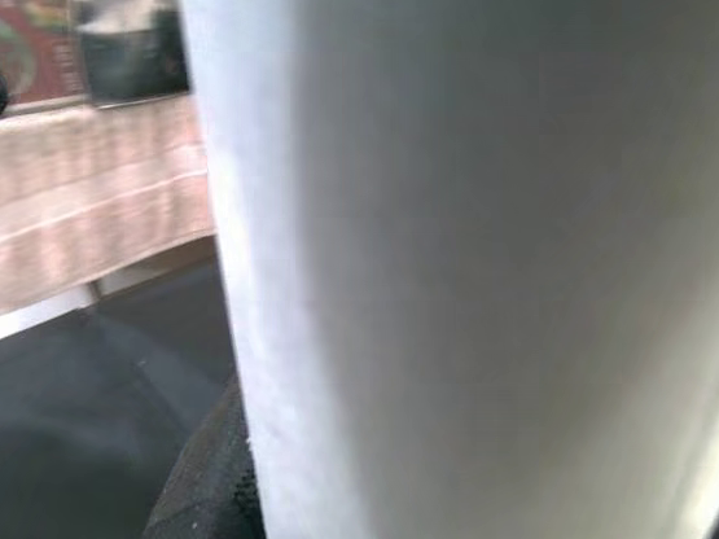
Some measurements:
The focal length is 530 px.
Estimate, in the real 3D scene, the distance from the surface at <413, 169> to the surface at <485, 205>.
0.6cm
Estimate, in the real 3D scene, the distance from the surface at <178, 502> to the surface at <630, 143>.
6.4cm
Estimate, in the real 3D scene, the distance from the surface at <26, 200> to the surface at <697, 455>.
91.1cm
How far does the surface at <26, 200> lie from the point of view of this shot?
78.7cm
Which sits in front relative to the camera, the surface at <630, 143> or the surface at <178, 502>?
The surface at <630, 143>
